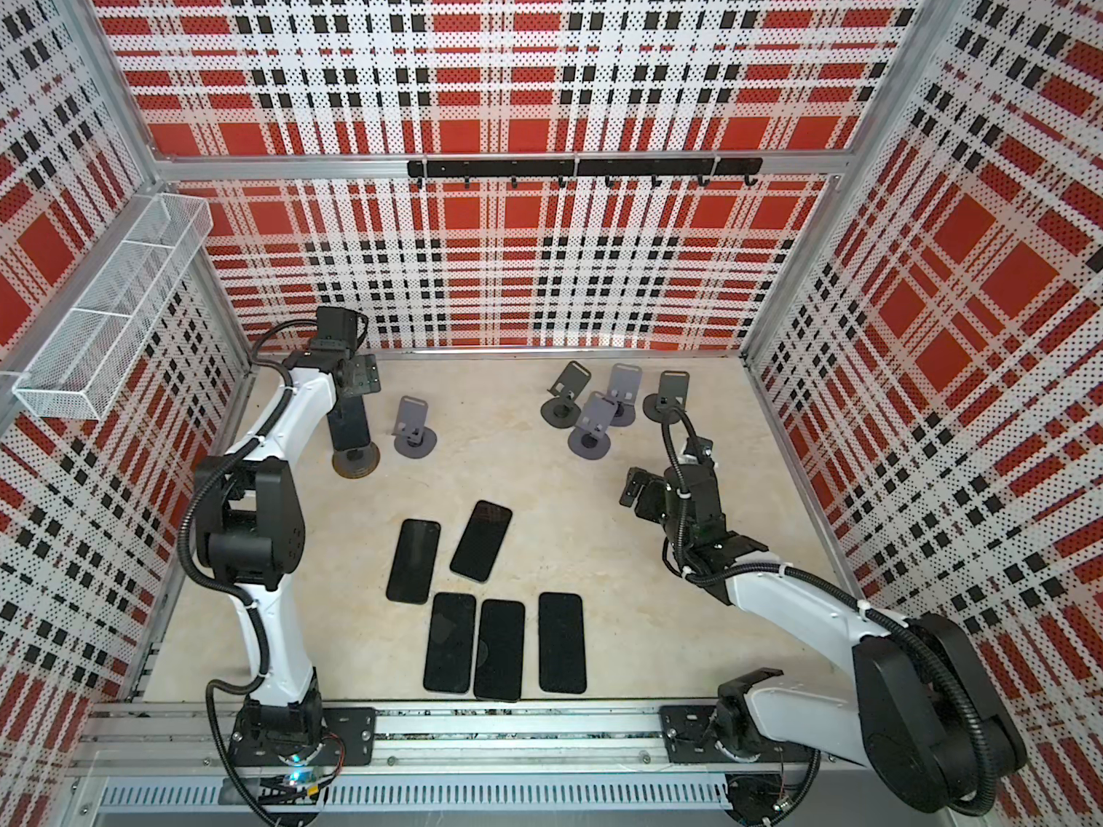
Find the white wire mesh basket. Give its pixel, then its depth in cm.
(93, 350), 71.7 cm
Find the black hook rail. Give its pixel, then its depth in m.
(606, 169), 0.899 m
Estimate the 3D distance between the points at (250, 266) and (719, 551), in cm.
99.3
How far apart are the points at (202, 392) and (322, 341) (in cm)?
48.2
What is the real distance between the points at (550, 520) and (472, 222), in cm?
57.9
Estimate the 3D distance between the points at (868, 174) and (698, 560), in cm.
74.4
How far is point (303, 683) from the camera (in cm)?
65.6
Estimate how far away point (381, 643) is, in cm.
83.5
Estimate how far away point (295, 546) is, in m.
0.566
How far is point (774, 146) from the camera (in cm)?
90.8
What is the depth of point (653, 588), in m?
0.896
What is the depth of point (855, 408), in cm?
94.1
